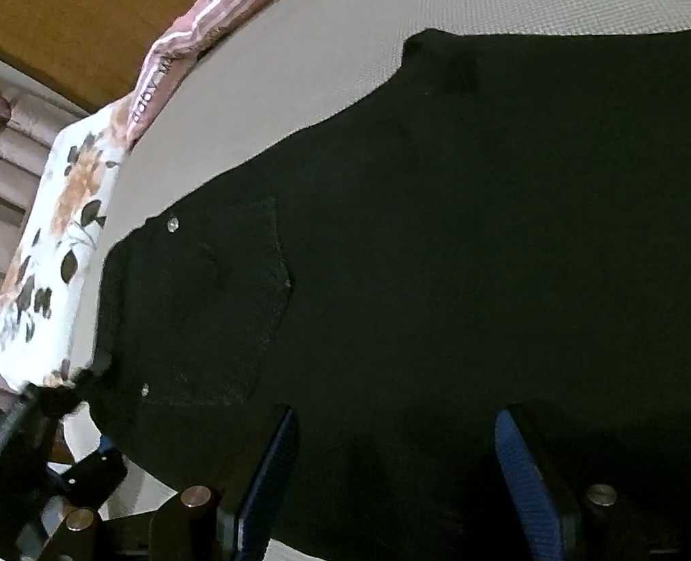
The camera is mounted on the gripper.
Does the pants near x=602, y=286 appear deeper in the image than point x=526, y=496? Yes
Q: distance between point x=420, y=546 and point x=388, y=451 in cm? 4
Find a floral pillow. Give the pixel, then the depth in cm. x=57, y=254, 61 cm
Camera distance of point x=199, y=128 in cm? 43
